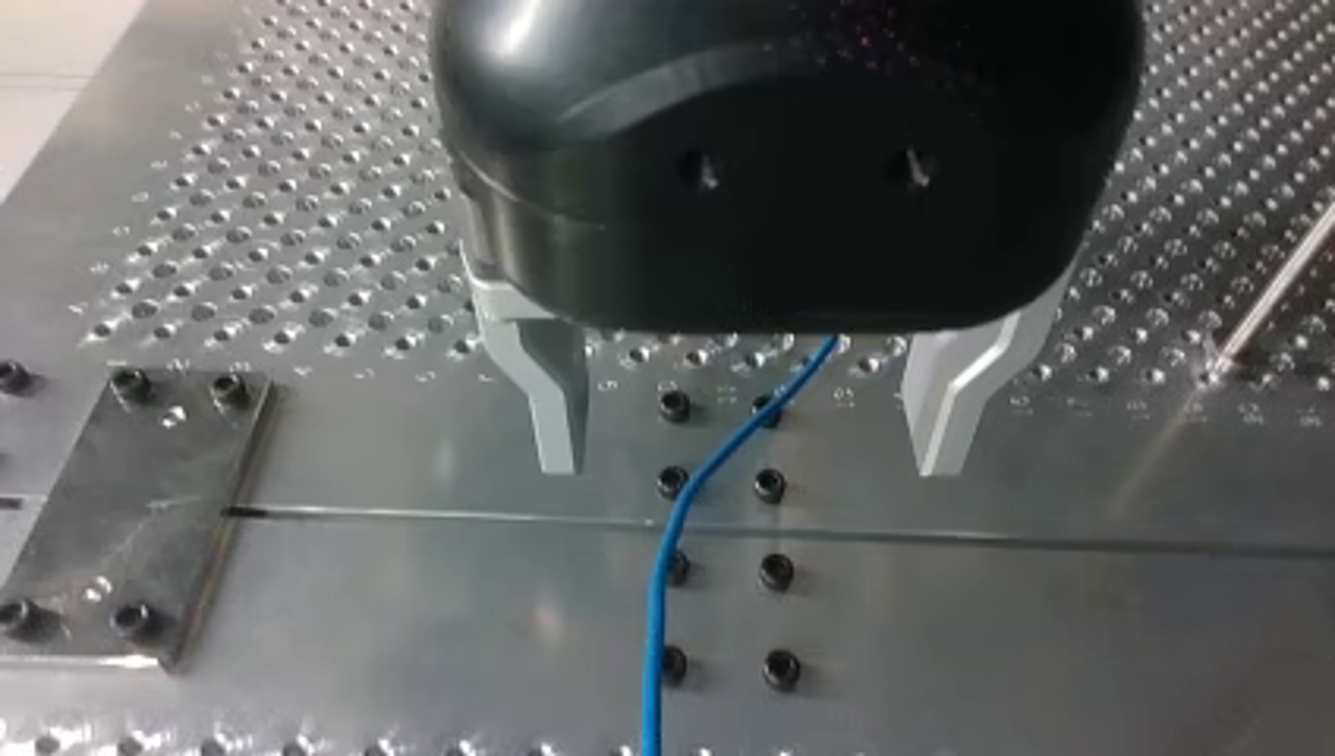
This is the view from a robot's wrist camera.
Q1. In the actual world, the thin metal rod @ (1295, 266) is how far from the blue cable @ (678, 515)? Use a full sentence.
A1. The distance separating the thin metal rod @ (1295, 266) and the blue cable @ (678, 515) is roughly 21.3 cm.

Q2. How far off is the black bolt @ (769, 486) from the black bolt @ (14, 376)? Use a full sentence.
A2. The real-world distance between the black bolt @ (14, 376) and the black bolt @ (769, 486) is approximately 24.1 cm.

